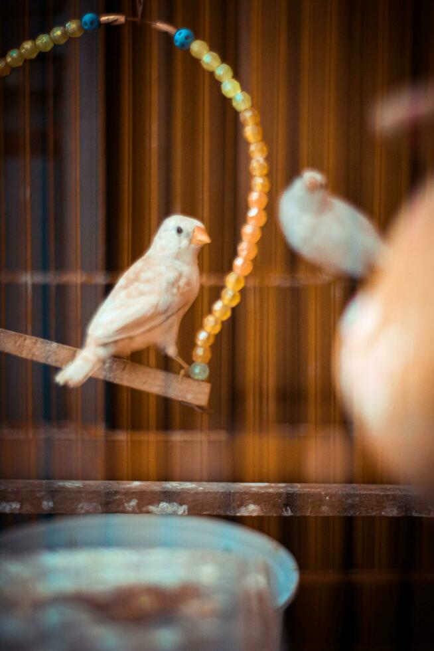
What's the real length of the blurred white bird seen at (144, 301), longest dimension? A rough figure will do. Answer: around 97mm
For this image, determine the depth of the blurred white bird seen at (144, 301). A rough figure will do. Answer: Around 410mm.
